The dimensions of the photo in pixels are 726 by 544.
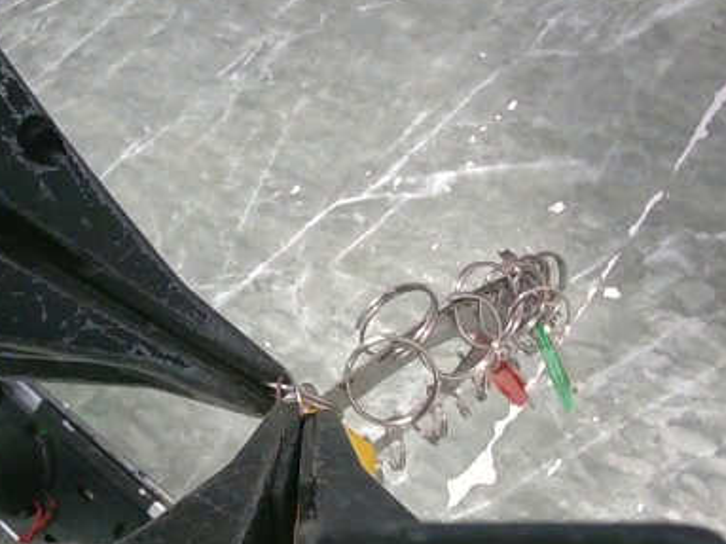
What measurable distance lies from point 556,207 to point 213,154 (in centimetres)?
23.0

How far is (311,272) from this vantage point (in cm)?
47.7

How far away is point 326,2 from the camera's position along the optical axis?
20.26 inches

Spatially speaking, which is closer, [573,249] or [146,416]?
[573,249]

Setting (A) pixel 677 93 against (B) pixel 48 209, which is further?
(A) pixel 677 93

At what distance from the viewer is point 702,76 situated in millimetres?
439

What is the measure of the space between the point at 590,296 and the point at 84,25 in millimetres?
418

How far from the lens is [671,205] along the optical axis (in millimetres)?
428

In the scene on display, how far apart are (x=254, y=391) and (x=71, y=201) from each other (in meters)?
0.058

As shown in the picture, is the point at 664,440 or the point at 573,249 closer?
the point at 664,440

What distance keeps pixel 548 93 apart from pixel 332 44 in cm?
14.6

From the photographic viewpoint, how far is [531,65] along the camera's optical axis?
46.7 cm

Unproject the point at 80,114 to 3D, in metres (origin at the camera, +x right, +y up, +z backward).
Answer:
(-0.209, 0.116, -0.551)

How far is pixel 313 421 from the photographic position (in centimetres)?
13.6

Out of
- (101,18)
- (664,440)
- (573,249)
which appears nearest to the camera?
(664,440)

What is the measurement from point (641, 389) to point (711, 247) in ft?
0.286

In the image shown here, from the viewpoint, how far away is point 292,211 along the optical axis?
489 mm

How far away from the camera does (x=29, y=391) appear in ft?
1.681

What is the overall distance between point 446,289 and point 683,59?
0.188 meters

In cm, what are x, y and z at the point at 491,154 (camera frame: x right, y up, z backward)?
(7.8, 7.0, -46.2)

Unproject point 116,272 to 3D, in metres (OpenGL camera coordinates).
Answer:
(-0.044, 0.000, -0.133)

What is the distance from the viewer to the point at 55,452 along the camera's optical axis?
0.488 meters

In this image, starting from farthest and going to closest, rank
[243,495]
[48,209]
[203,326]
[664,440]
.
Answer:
[664,440] → [203,326] → [48,209] → [243,495]
